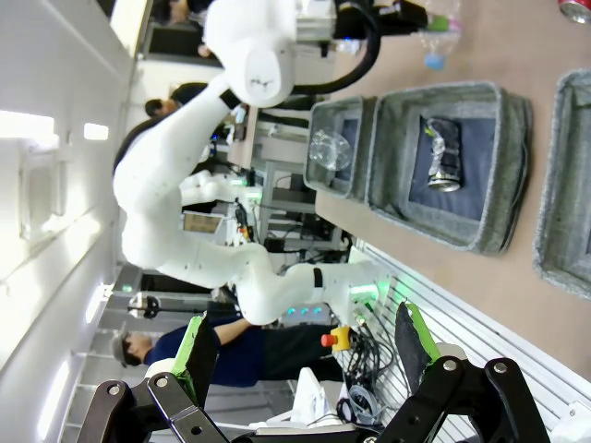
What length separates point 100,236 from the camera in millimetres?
4214

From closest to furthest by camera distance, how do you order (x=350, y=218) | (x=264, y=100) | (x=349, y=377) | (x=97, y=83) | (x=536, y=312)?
(x=536, y=312)
(x=264, y=100)
(x=350, y=218)
(x=349, y=377)
(x=97, y=83)

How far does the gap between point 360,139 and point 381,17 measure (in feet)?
0.931

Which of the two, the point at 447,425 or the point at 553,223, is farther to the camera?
the point at 447,425

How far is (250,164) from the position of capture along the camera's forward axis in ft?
7.711

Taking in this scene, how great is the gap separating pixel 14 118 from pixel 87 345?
8.797 ft

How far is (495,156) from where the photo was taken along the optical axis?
1.128ft

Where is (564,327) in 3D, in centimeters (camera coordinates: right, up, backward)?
(31.9, -11.5, -29.7)

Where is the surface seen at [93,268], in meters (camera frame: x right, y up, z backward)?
(-2.677, -0.508, -3.956)

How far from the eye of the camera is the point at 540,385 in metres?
0.421

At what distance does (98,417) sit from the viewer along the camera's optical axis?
8.0cm

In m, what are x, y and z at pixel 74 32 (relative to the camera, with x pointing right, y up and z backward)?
(-2.194, 1.967, -2.441)

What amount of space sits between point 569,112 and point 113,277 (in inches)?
220.61

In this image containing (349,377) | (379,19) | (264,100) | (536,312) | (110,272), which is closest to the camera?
(536,312)

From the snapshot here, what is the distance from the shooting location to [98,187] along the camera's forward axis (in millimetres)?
3999

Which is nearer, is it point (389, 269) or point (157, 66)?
point (389, 269)

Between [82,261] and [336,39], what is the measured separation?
410.4 centimetres

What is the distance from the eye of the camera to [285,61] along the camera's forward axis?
423 millimetres

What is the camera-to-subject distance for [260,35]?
0.401 metres

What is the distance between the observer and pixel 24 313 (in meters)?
1.894

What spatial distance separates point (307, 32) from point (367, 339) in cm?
81.5

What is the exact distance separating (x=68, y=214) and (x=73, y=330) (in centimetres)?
128.0
